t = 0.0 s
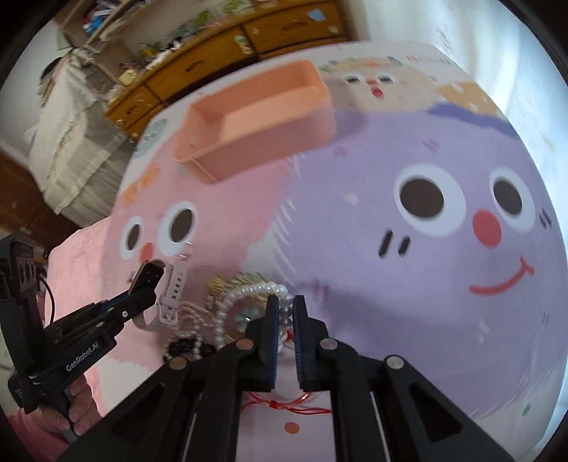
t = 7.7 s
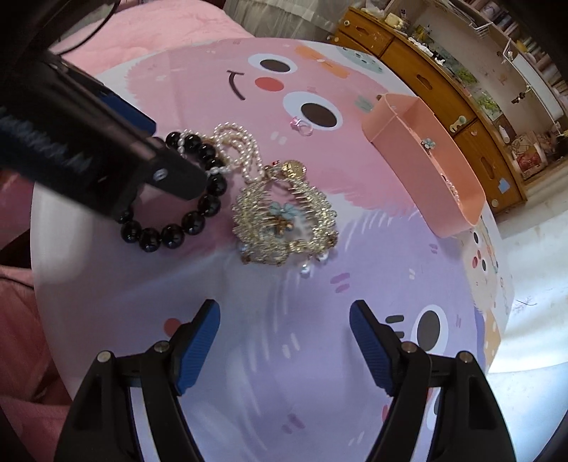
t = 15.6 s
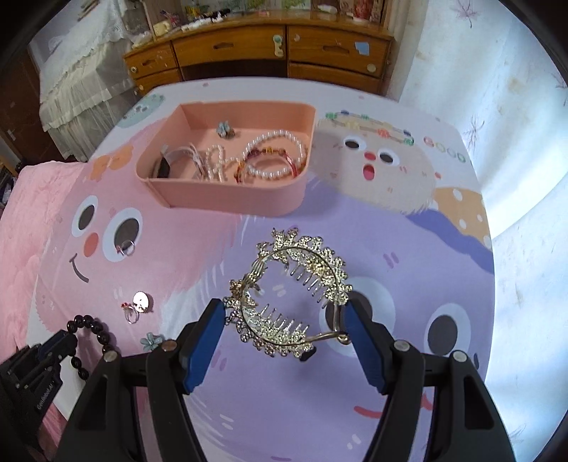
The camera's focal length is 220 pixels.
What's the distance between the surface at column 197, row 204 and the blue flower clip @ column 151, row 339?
13.9 cm or so.

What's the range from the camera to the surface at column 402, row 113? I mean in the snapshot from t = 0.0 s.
Around 17.9 cm.

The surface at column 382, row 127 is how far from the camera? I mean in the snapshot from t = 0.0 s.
Close to 18.3 cm.

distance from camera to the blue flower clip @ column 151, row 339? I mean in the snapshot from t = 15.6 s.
Estimated at 16.0 cm.

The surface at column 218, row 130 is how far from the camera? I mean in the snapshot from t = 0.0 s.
Somewhere near 26.5 cm.

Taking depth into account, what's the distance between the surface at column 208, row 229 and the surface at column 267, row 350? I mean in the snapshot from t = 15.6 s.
Best guess: 13.1 cm.

